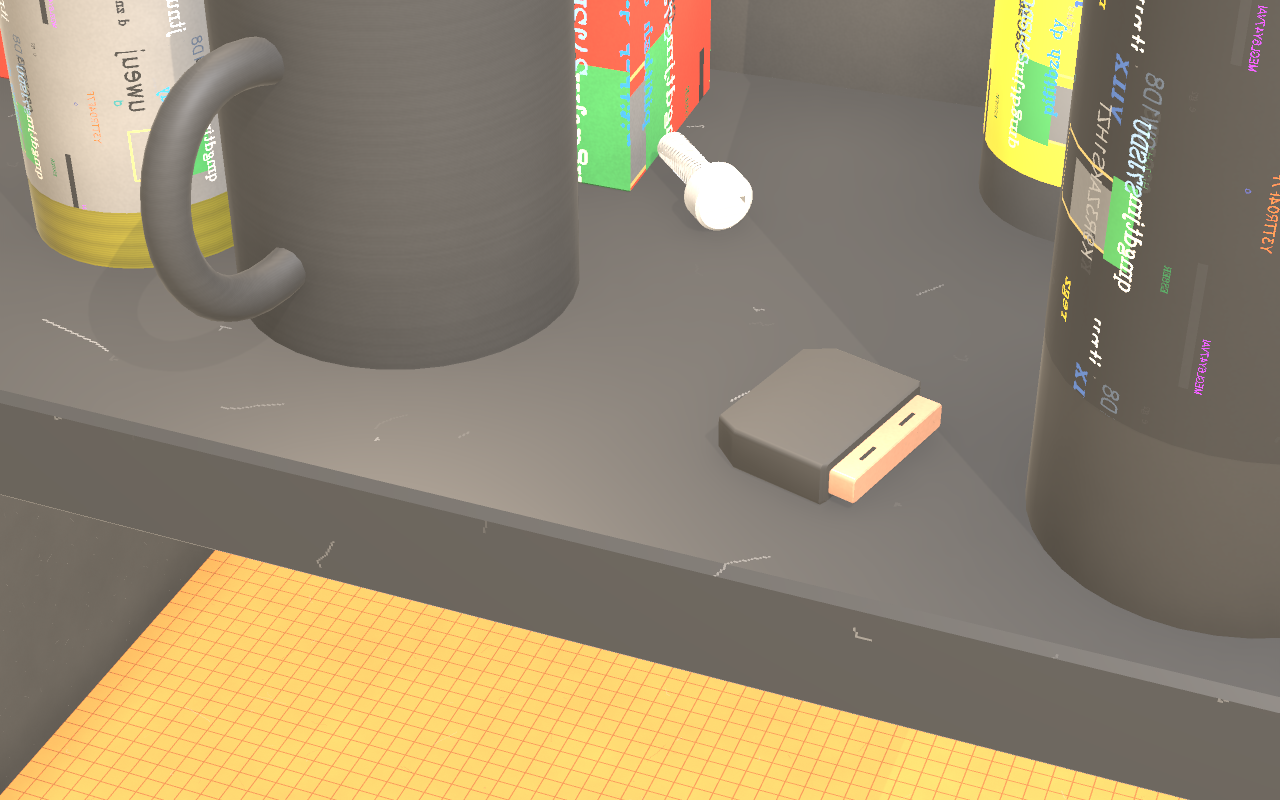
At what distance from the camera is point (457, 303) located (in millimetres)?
483

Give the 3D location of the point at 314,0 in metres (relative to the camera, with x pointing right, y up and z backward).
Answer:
(-0.064, 0.079, -0.441)

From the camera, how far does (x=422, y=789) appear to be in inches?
55.49

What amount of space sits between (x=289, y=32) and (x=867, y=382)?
13.8cm

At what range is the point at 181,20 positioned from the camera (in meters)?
0.496

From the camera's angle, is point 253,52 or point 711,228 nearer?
point 253,52

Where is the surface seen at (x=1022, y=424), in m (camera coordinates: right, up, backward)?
(0.081, -0.005, -0.472)

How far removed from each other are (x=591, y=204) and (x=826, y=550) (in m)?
0.145

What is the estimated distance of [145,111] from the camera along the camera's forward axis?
1.650ft

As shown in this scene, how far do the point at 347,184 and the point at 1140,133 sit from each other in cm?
17.0

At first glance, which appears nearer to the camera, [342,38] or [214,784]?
[342,38]

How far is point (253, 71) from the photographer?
17.56 inches

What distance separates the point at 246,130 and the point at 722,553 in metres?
0.136

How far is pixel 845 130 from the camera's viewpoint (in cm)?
58.1

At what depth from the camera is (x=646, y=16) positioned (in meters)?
0.538

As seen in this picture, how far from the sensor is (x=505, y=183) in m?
0.474

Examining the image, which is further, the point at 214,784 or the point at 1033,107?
the point at 214,784

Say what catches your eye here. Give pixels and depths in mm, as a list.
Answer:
- mug (378, 175): 462 mm
- bolt (707, 184): 530 mm
